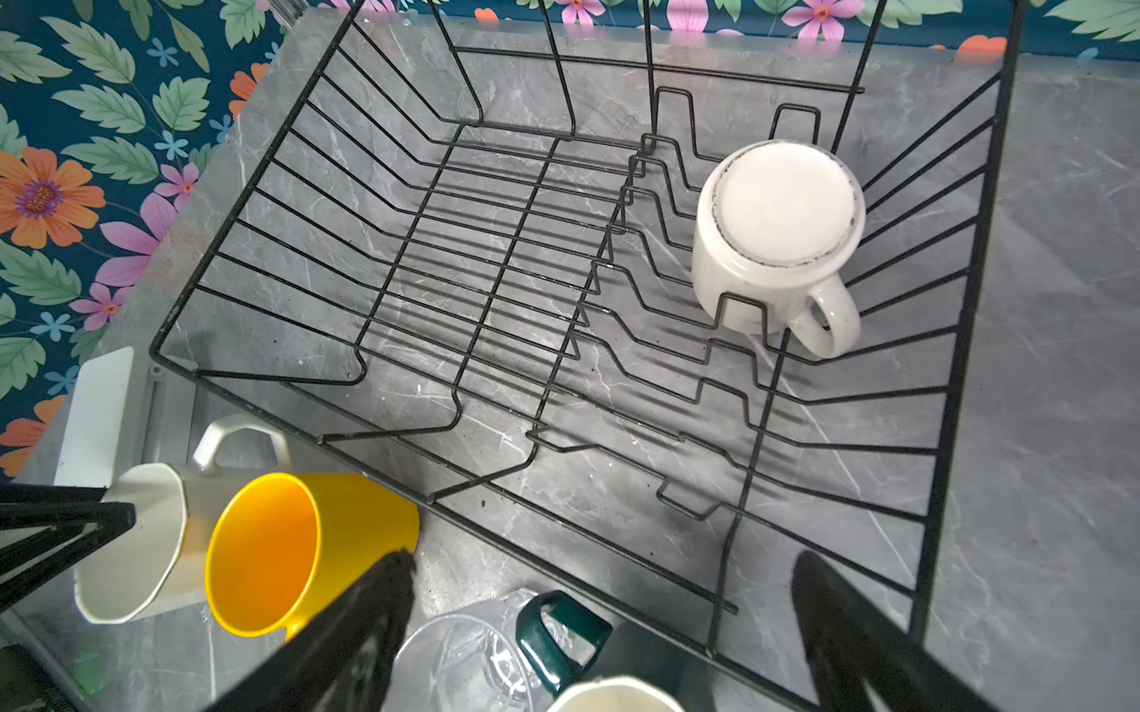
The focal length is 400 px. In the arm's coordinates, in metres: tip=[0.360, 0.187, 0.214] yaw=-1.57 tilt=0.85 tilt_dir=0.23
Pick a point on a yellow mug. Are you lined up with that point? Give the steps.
Yellow mug: at (263, 589)
Going straight down, the gripper lands at: (664, 523)
Error right in the image ≈ -0.245 m
Error up in the image ≈ -0.034 m
Image right, in the arm's axes = (cos(yaw), sin(yaw)) = (cos(-1.57), sin(-1.57)) = (0.001, -1.000)
Image up, in the arm's axes = (-sin(yaw), cos(yaw)) = (1.000, 0.001)
Move = error right × image right + error up × image up = -0.245 × (0.001, -1.000) + (-0.034) × (1.000, 0.001) = (-0.034, 0.245) m
Target = tip + move = (0.360, 0.187) + (-0.034, 0.245) = (0.326, 0.432) m
Length of the move = √((-0.034)² + 0.245²) = 0.247 m
Lined up (within 0.02 m)? 0.247 ≥ 0.02, so no
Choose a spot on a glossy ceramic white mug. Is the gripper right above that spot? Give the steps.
Glossy ceramic white mug: at (781, 209)
Going straight down, the gripper lands at: (664, 523)
Error right in the image ≈ 0.077 m
Error up in the image ≈ 0.145 m
Image right, in the arm's axes = (cos(yaw), sin(yaw)) = (cos(-1.57), sin(-1.57)) = (0.001, -1.000)
Image up, in the arm's axes = (-sin(yaw), cos(yaw)) = (1.000, 0.001)
Move = error right × image right + error up × image up = 0.077 × (0.001, -1.000) + 0.145 × (1.000, 0.001) = (0.145, -0.077) m
Target = tip + move = (0.360, 0.187) + (0.145, -0.077) = (0.505, 0.110) m
Length of the move = √(0.145² + (-0.077)²) = 0.164 m
Lined up (within 0.02 m)? 0.164 ≥ 0.02, so no
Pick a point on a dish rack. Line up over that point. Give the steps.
Dish rack: at (445, 260)
Going straight down, the gripper lands at: (664, 523)
Error right in the image ≈ -0.192 m
Error up in the image ≈ 0.216 m
Image right, in the arm's axes = (cos(yaw), sin(yaw)) = (cos(-1.57), sin(-1.57)) = (0.001, -1.000)
Image up, in the arm's axes = (-sin(yaw), cos(yaw)) = (1.000, 0.001)
Move = error right × image right + error up × image up = -0.192 × (0.001, -1.000) + 0.216 × (1.000, 0.001) = (0.216, 0.192) m
Target = tip + move = (0.360, 0.187) + (0.216, 0.192) = (0.576, 0.379) m
Length of the move = √(0.216² + 0.192²) = 0.289 m
Lined up already (within 0.02 m)? 0.289 ≥ 0.02, so no
